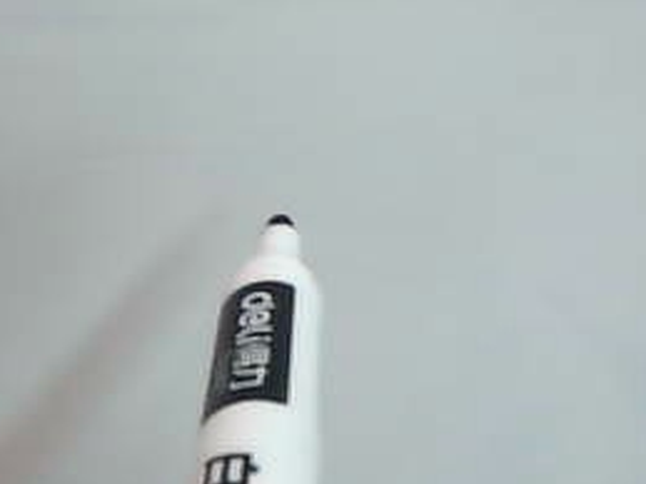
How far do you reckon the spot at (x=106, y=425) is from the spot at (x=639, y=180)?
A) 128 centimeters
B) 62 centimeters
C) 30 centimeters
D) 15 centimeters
D)
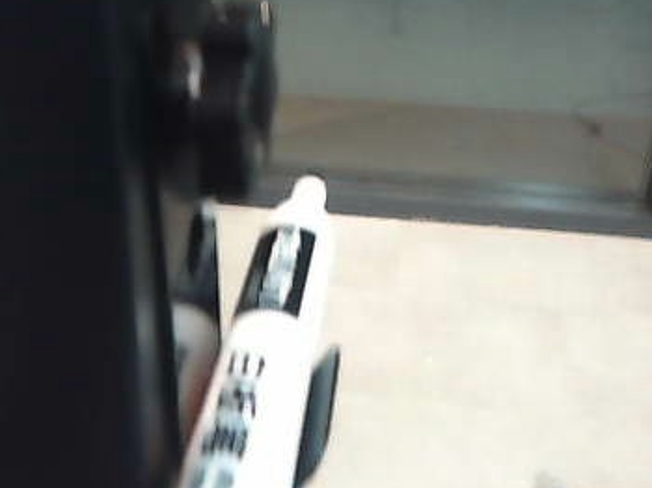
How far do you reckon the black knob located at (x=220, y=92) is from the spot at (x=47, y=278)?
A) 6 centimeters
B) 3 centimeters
B)
